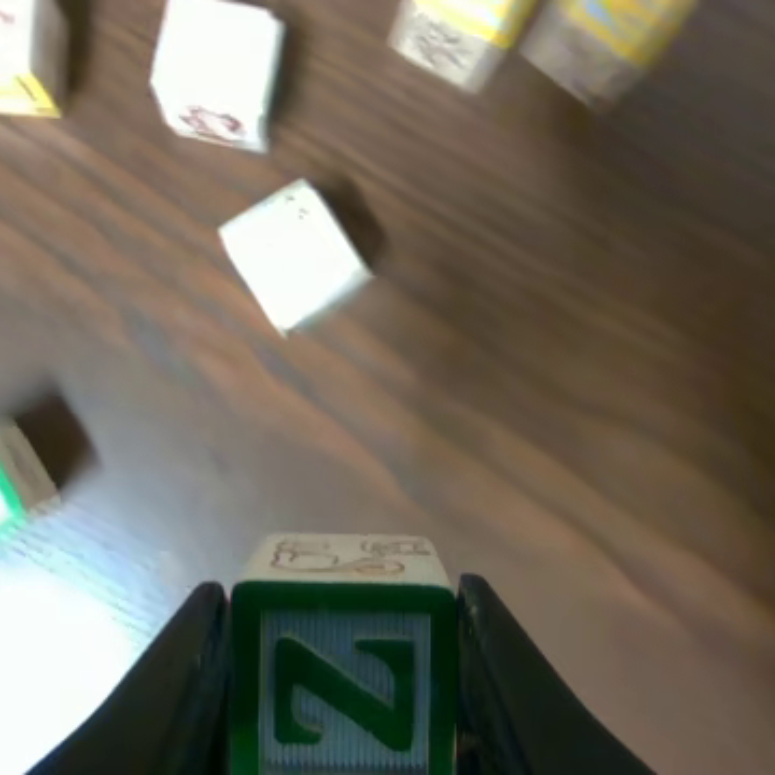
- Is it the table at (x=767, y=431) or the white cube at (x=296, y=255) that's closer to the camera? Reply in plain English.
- The white cube is nearer the lens.
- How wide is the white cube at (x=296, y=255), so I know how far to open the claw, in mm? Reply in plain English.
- 32 millimetres, roughly.
